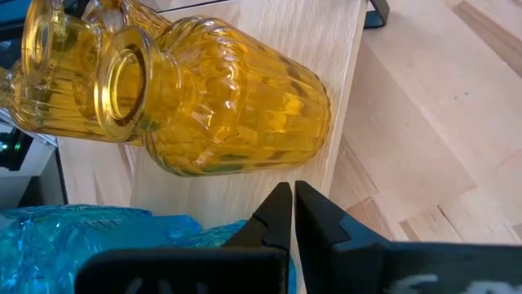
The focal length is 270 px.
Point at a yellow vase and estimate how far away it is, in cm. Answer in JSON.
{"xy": [223, 105], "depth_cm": 8.1}
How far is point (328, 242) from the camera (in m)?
0.061
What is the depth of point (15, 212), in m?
0.183
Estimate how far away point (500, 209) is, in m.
0.135
